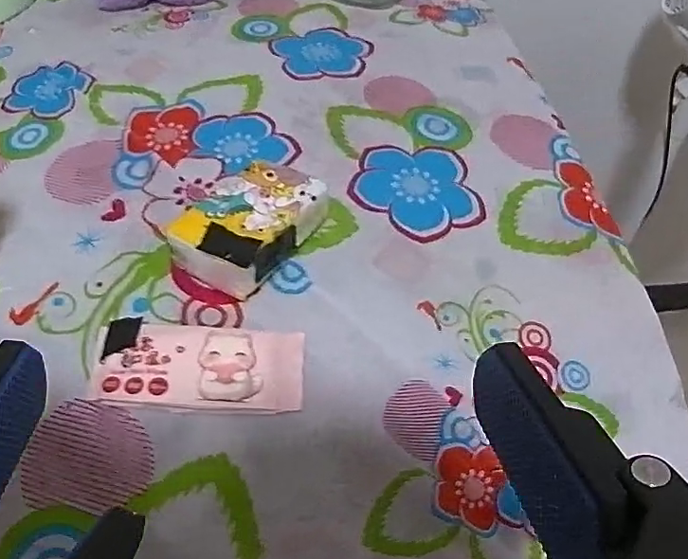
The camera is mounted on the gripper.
(1) What's the camera depth reading for pixel (461, 478) (millimeters)? A rough figure will do. Reply in plain English.
Solution: The z-distance from the camera to pixel (461, 478) is 229 millimetres.
(2) What's the camera depth reading for the counter located at (452, 298) (millimeters)? A rough figure will do. Reply in plain English.
Solution: The z-distance from the camera to the counter located at (452, 298) is 290 millimetres.
(3) What's the camera depth reading for pixel (152, 451) (millimeters)? A rough figure will do. Reply in plain English.
Solution: The z-distance from the camera to pixel (152, 451) is 226 millimetres.
(4) What's the camera depth reading for pixel (660, 2) (millimeters)? A rough figure will do. Reply in plain English.
Solution: The z-distance from the camera to pixel (660, 2) is 659 millimetres.
(5) What's the camera depth reading for pixel (399, 218) (millimeters)? A rough figure will do. Reply in plain English.
Solution: The z-distance from the camera to pixel (399, 218) is 326 millimetres.
(6) What's the camera depth reading for pixel (258, 166) (millimeters)? A rough figure will do. Reply in plain English.
Solution: The z-distance from the camera to pixel (258, 166) is 313 millimetres.
(7) Give me the range from the camera to pixel (109, 255). Answer in millimeters. A rough figure will do. Reply in plain English.
Solution: Pixel (109, 255) has a depth from the camera of 291 millimetres.
